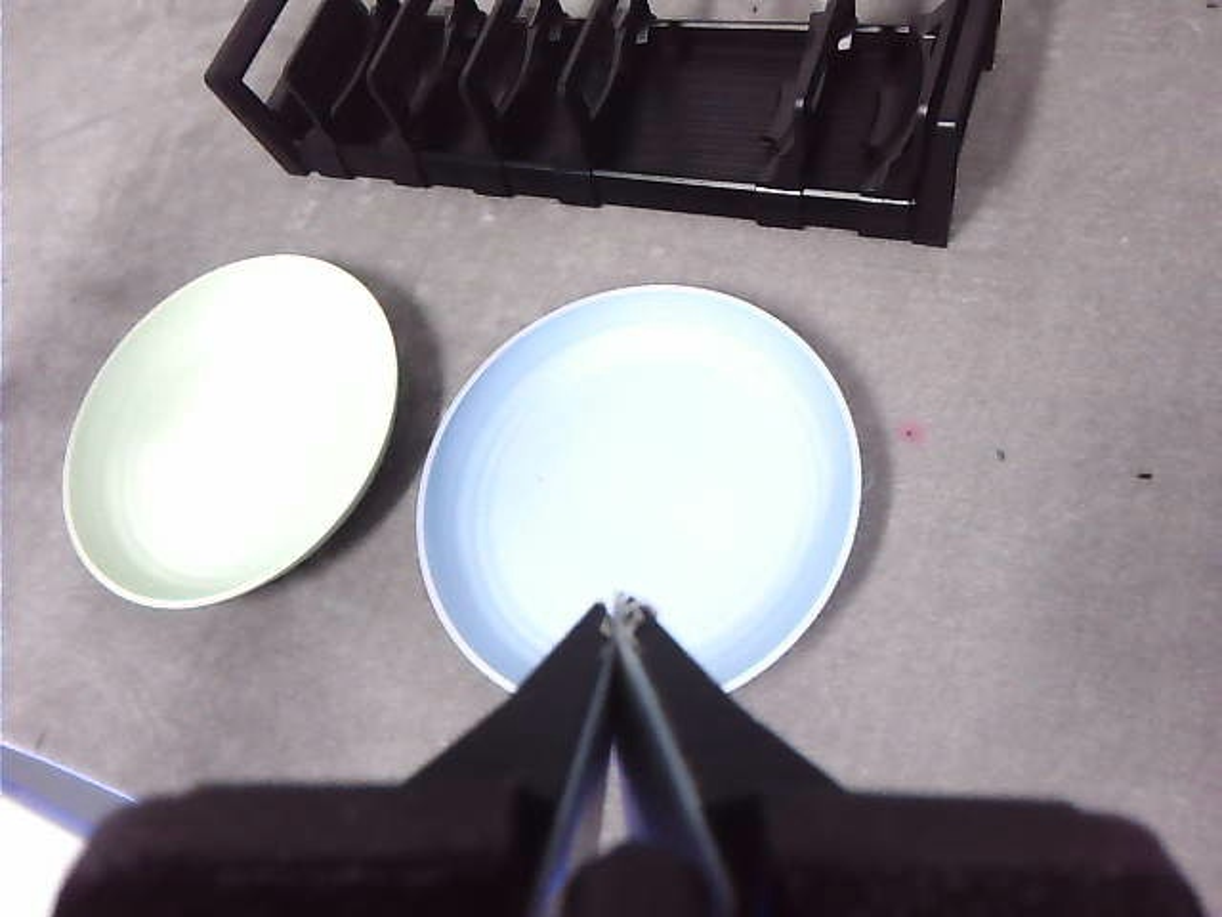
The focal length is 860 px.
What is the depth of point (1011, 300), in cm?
38.4
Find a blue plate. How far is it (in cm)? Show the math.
Position in the image: (642, 478)
Endpoints: (419, 488), (862, 488)
Size in the image = 862 - 419 = 443 px
Real size ≈ 19.9 cm
Distance from the camera = focal length × real size / size in the image = 860 × 19.9 / 443 = 38.6 cm
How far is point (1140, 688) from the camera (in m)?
0.314
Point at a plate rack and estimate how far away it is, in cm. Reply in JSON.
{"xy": [611, 96], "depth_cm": 47.8}
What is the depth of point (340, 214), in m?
0.524
